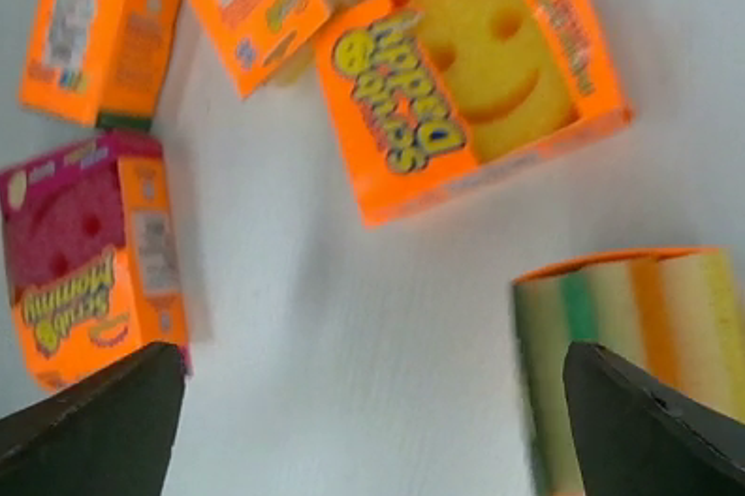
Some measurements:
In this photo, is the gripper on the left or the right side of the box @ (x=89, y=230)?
right
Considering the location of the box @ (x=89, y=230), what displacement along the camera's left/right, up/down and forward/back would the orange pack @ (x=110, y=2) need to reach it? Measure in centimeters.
2 to the left, 13 down, 1 forward
